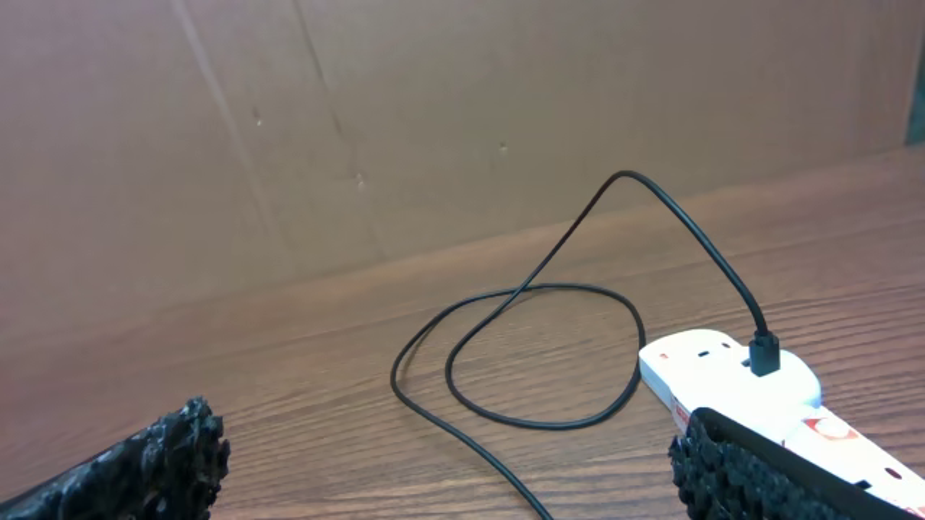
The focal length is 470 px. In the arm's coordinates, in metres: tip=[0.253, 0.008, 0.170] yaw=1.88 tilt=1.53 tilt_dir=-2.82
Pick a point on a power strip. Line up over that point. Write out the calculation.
Power strip: at (698, 376)
Spot straight below the gripper: below the picture
Offset right in the picture ~ 0.103 m
Offset up in the picture ~ 0.135 m
Picture right, in the arm's axes = (cos(yaw), sin(yaw)) = (cos(1.88), sin(1.88)) = (-0.304, 0.953)
Picture up, in the arm's axes = (-sin(yaw), cos(yaw)) = (-0.953, -0.304)
Move = offset right * picture right + offset up * picture up = 0.103 * (-0.304, 0.953) + 0.135 * (-0.953, -0.304) = (-0.160, 0.057) m
Target = tip + move = (0.253, 0.008) + (-0.160, 0.057) = (0.093, 0.065) m
Length of the move = sqrt((-0.160)**2 + 0.057**2) = 0.170 m
Lined up to begin with (within 0.02 m)? 0.170 >= 0.02, so no
